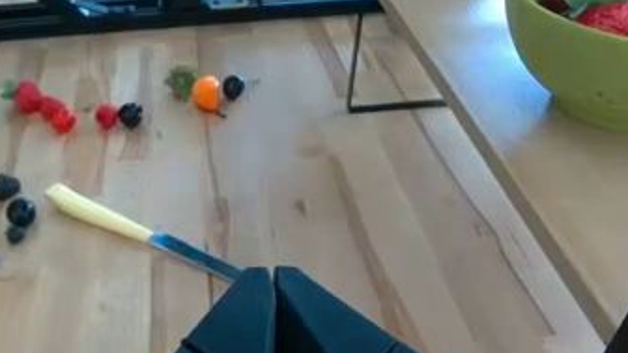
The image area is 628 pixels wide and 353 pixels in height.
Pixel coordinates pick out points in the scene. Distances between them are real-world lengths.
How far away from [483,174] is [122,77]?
397 millimetres

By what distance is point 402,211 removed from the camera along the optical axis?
522 millimetres

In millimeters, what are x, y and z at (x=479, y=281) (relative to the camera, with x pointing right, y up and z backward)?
(120, -78, -467)

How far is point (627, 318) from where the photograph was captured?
246 millimetres

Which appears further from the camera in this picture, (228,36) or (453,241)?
(228,36)

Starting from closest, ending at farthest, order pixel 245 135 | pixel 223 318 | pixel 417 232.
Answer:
1. pixel 223 318
2. pixel 417 232
3. pixel 245 135

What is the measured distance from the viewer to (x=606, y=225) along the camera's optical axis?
0.31 metres

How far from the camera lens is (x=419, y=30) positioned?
46.0 centimetres

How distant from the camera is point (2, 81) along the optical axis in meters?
0.66

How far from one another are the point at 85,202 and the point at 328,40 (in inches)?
15.35

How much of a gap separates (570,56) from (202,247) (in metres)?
0.29

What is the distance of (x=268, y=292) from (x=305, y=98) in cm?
57.3

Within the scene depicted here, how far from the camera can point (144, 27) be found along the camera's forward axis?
2.516 feet

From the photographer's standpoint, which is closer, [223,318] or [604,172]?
[223,318]

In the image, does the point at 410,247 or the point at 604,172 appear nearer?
the point at 604,172

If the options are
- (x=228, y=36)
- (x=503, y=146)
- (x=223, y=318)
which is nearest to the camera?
(x=223, y=318)

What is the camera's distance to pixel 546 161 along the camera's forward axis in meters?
0.34

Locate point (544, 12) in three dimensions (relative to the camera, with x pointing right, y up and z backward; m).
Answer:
(0.111, 0.080, -0.319)

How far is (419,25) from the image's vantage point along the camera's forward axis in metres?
0.47

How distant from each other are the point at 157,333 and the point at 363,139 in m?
0.29

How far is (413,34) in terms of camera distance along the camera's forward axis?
1.498 ft

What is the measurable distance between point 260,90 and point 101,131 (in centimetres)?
17.7

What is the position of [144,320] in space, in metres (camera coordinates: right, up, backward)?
(-0.120, -0.102, -0.415)
